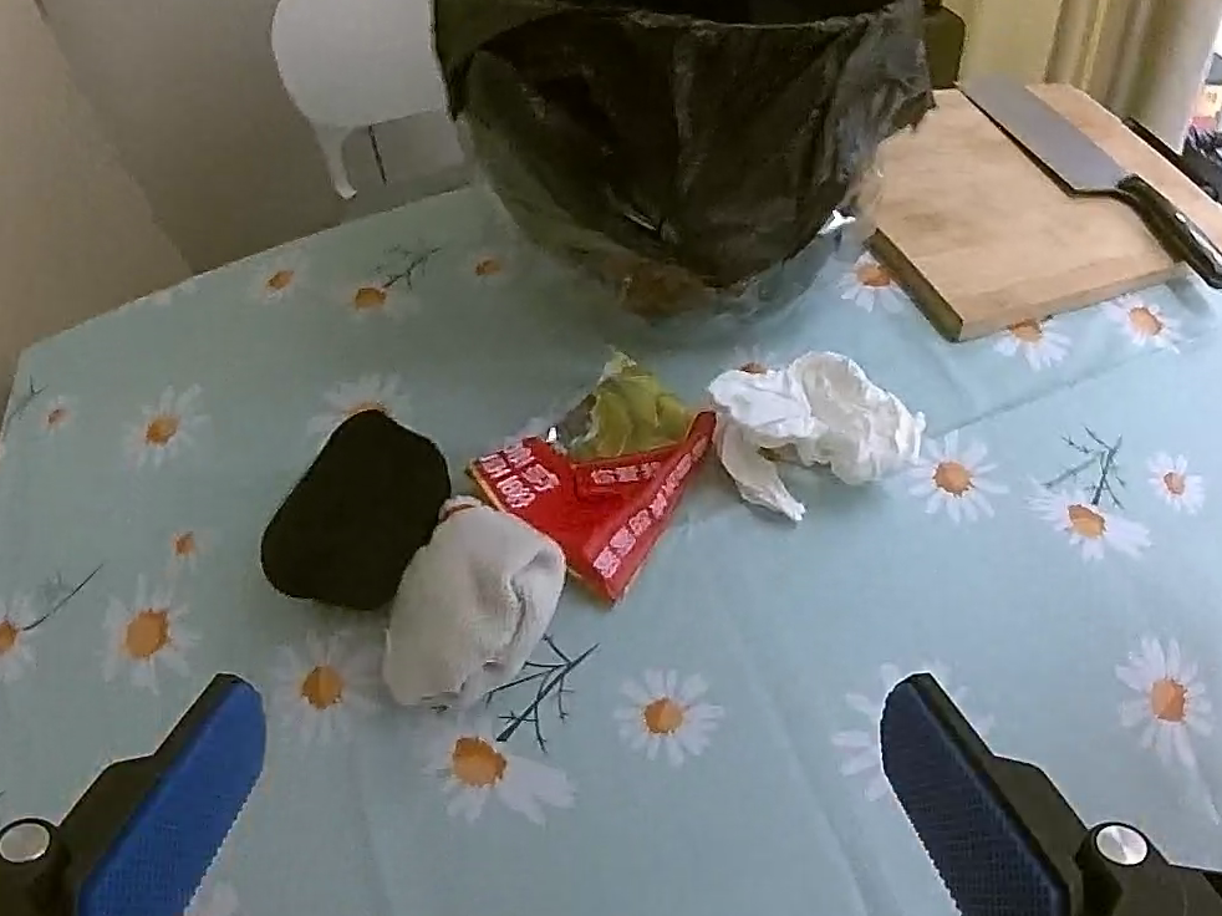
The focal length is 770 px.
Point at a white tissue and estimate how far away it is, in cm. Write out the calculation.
Pixel: (823, 407)
Opposite edges: (724, 466), (878, 387)
Span in the image = √((878 − 724)² + (466 − 387)²) = 173 px
Actual span ≈ 7.8 cm
Depth = focal length × actual span / span in the image = 770 × 7.8 / 173 = 34.7 cm
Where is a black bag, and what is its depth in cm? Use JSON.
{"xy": [685, 76], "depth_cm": 25.4}
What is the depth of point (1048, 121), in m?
0.499
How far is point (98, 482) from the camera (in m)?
0.388
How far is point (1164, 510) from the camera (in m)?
0.310
